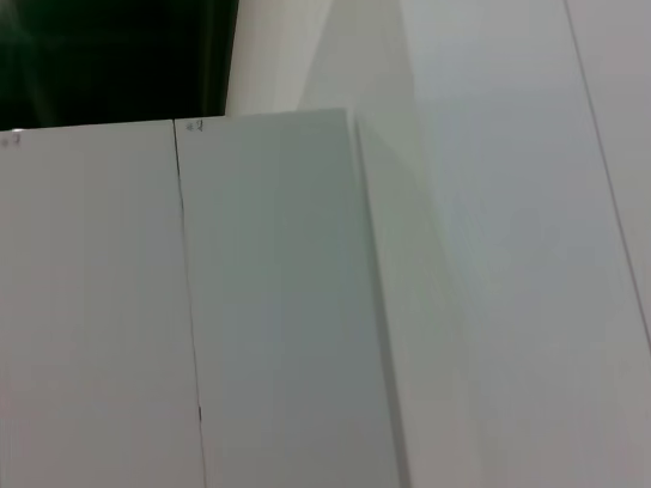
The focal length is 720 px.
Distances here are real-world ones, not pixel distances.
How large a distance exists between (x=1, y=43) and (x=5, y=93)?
0.47 meters

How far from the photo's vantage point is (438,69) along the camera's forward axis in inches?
39.23

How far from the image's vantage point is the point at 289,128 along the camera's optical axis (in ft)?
5.11

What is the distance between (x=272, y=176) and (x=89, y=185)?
14.77 inches

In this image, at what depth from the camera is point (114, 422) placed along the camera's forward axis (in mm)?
1399

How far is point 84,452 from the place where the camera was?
138.4 cm

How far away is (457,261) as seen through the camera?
3.235 ft

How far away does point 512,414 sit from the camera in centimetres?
87.1

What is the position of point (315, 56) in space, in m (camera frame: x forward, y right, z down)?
(1.753, -0.024, -0.451)

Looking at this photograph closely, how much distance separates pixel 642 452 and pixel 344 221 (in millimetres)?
925

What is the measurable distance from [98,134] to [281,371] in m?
0.63

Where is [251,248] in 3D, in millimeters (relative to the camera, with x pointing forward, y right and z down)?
(1489, -151, 9)

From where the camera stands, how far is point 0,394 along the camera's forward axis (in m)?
1.41

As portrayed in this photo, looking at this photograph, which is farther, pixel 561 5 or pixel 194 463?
pixel 194 463

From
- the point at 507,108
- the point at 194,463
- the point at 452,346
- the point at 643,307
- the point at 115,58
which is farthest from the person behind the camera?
the point at 115,58

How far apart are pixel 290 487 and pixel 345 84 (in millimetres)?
828

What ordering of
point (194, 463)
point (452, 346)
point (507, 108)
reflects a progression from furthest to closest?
point (194, 463) → point (452, 346) → point (507, 108)

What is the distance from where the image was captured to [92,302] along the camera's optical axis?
1457 millimetres

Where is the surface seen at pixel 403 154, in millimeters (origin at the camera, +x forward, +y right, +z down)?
(1247, 135, -154)

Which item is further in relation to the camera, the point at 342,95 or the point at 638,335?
the point at 342,95

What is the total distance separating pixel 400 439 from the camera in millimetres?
1383

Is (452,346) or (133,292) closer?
(452,346)

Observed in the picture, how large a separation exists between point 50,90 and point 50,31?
0.50m
